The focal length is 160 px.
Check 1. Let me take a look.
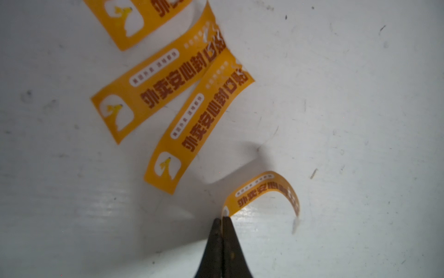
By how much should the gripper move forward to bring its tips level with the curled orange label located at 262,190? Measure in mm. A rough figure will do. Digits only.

14

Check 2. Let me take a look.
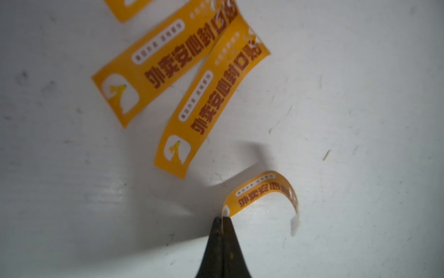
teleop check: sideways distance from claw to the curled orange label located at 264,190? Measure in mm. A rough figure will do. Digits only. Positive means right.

27

